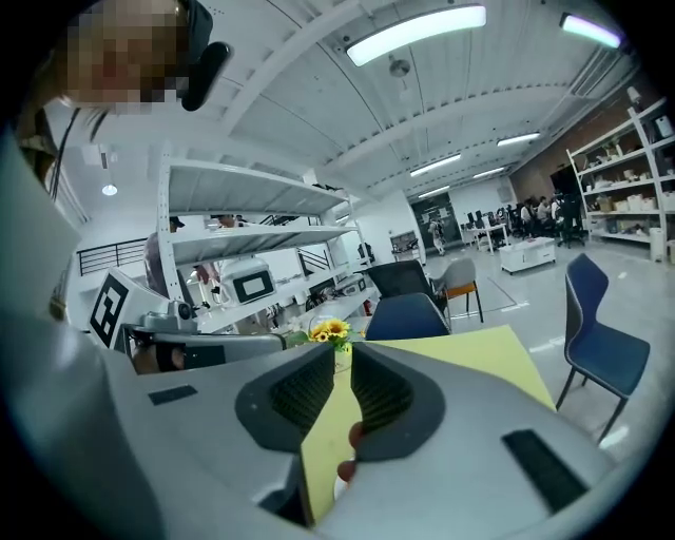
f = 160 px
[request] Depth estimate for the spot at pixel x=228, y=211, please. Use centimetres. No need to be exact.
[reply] 127 cm
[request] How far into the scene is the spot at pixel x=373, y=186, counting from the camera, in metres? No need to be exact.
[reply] 4.45 m
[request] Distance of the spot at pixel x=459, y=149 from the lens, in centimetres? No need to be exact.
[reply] 291 cm
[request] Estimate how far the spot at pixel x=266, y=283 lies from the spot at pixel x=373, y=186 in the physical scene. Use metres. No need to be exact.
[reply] 4.54 m
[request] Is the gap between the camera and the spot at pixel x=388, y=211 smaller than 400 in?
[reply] Yes
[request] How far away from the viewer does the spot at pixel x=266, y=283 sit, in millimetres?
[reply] 947 mm
